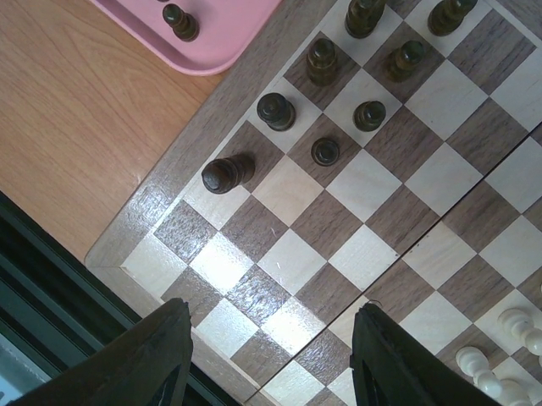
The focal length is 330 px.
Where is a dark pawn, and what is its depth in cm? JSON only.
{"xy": [223, 173], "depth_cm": 14.4}
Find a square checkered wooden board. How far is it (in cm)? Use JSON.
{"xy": [420, 224], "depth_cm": 18.5}
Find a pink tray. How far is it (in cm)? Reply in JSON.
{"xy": [230, 23], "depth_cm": 20.1}
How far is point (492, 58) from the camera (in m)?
0.167
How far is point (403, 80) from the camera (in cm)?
17.2
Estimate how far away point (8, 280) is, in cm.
26.0
